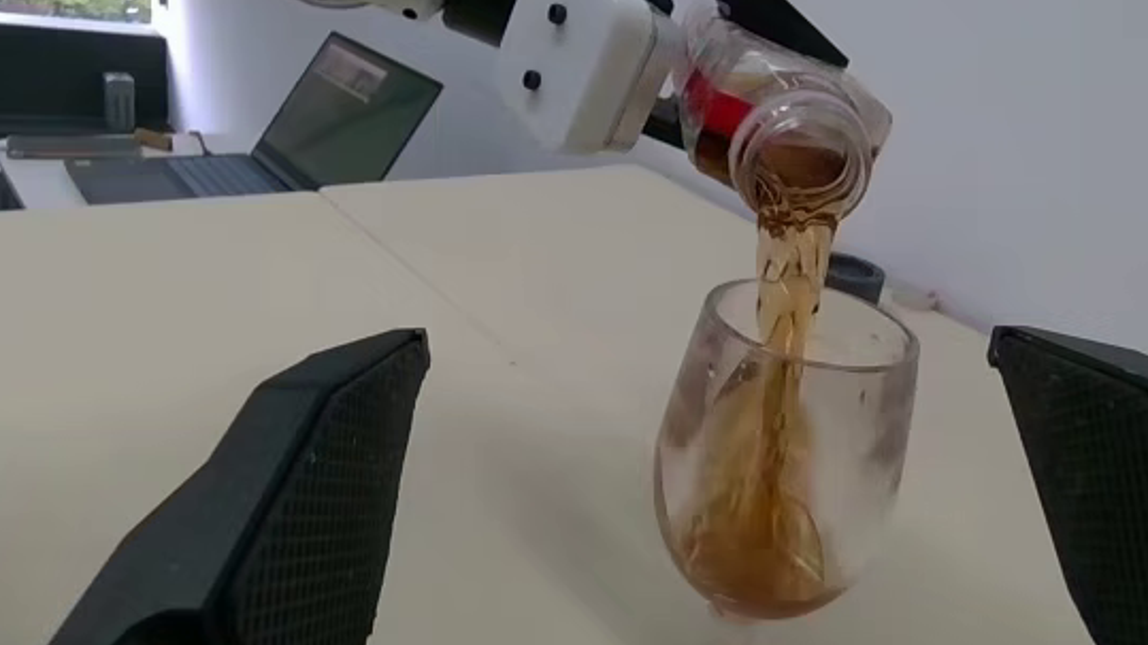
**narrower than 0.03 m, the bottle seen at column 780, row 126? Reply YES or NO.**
NO

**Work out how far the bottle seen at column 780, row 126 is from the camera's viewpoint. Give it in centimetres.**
22.1

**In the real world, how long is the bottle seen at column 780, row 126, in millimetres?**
61

